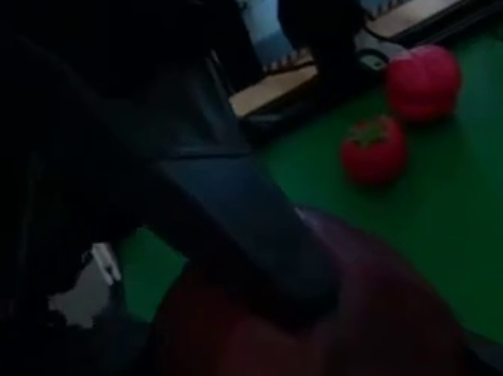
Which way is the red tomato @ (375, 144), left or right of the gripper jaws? right
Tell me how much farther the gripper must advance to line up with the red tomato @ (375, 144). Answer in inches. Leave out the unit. 14.7
